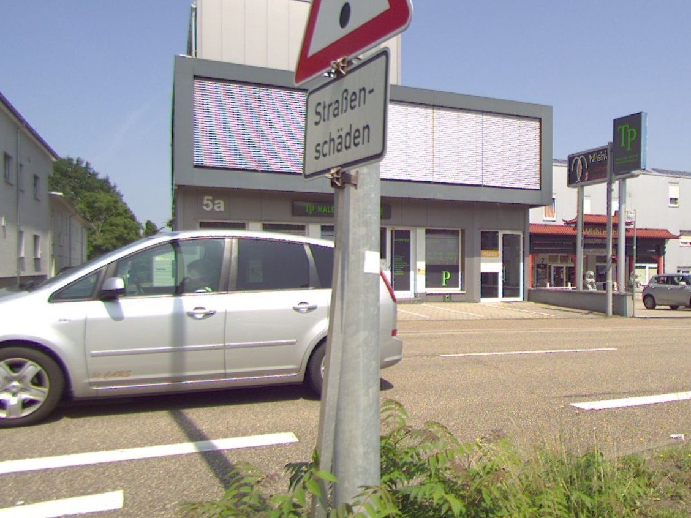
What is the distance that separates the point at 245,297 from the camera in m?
5.71

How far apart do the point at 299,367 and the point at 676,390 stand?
388 centimetres

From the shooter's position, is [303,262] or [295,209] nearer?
[303,262]

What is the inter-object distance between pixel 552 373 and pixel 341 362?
278cm

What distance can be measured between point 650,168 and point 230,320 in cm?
4511

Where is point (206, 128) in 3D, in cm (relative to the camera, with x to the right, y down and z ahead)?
(-418, -383, 1946)

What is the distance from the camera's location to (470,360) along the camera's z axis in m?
8.21

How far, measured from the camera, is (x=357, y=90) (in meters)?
1.91

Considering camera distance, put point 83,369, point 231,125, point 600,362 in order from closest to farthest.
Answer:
point 83,369 < point 600,362 < point 231,125

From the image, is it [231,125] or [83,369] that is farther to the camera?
[231,125]

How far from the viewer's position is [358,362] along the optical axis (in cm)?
603

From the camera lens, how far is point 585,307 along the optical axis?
1941cm

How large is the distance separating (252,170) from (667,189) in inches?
1443

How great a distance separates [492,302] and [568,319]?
602cm

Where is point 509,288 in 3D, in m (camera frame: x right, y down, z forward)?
(6.94, 1.21, 24.81)

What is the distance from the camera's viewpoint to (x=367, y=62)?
5.73 feet

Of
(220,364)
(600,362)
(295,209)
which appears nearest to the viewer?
(220,364)

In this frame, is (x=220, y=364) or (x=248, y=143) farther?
(x=248, y=143)

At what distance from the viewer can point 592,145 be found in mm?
20537

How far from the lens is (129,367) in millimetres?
5250

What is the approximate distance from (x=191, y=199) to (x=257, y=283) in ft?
48.6

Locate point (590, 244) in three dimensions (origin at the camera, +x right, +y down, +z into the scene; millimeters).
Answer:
(16085, -929, 37687)

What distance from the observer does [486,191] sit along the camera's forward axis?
21814 millimetres
